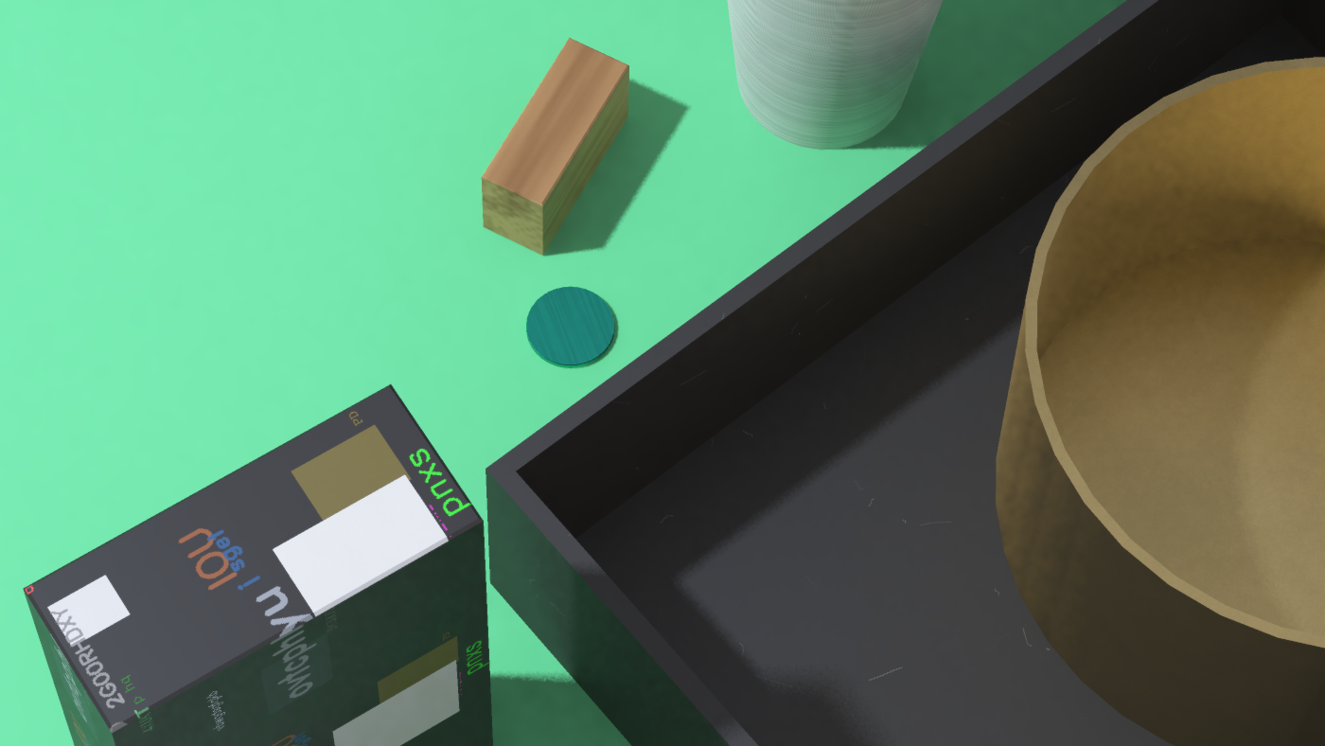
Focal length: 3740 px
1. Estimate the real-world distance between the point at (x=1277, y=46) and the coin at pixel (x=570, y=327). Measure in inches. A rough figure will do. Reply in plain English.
I get 9in.
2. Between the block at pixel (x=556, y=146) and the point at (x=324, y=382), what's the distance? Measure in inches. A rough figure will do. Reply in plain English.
4in or so.
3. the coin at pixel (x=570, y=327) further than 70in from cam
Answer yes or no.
No
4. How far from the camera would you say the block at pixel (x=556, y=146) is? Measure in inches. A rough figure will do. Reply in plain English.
About 41in.
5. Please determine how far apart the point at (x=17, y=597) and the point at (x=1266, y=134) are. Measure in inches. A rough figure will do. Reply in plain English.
Straight line: 14in.
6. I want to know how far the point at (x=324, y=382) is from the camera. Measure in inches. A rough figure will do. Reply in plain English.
The depth is 41in.
